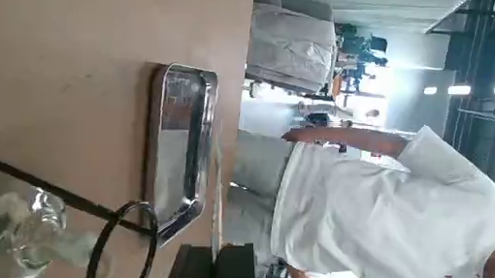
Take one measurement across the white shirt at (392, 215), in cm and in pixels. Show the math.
Actual size ~ 41.4 cm
Opposite edges: (351, 270), (447, 144)
Apparent size = sqrt((447 - 351)**2 + (270 - 144)**2) = 158 px
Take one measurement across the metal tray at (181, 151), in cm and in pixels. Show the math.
Actual size ~ 27.0 cm
Opposite edges: (167, 242), (187, 66)
Apparent size = sqrt((187 - 167)**2 + (242 - 66)**2) = 177 px
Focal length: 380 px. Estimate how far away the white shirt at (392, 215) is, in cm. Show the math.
Distance from the camera = focal length * actual size / apparent size = 380 * 41.4 / 158 = 99.6 cm
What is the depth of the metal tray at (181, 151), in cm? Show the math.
Distance from the camera = focal length * actual size / apparent size = 380 * 27.0 / 177 = 58.0 cm
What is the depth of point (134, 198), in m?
0.493
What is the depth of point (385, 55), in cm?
576.0
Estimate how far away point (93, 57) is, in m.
0.374
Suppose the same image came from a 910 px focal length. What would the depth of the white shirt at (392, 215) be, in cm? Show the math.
Distance from the camera = focal length * actual size / apparent size = 910 * 41.4 / 158 = 238.4 cm
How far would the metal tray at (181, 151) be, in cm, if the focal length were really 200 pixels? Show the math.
Distance from the camera = focal length * actual size / apparent size = 200 * 27.0 / 177 = 30.5 cm
